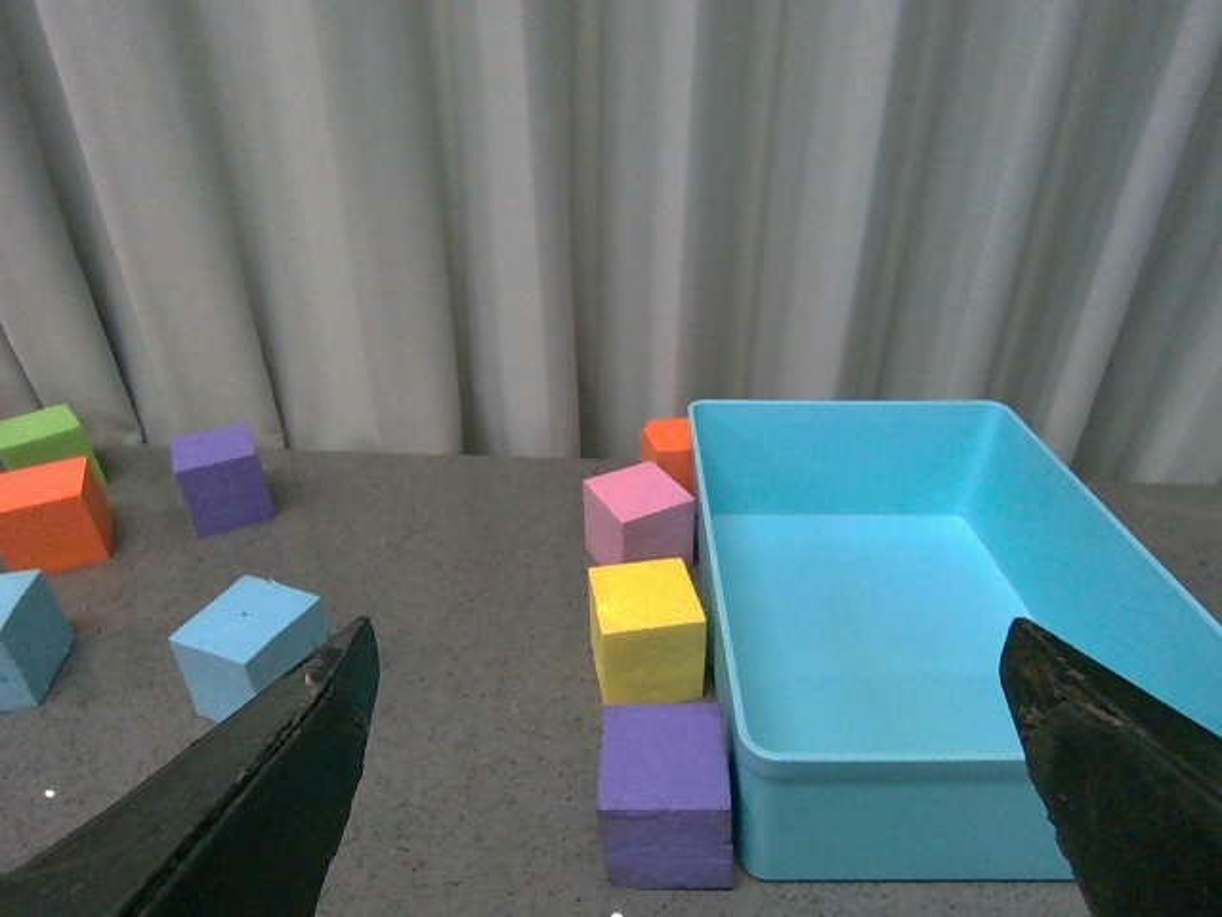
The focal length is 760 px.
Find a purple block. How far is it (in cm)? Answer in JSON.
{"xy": [663, 772], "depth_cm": 34.5}
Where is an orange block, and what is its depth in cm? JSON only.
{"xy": [58, 520], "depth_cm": 55.4}
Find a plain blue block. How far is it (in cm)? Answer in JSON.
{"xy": [260, 625], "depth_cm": 42.5}
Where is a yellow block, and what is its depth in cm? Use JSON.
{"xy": [646, 616], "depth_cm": 42.9}
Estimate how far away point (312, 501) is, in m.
0.652
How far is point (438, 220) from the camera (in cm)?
63.8
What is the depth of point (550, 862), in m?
0.369
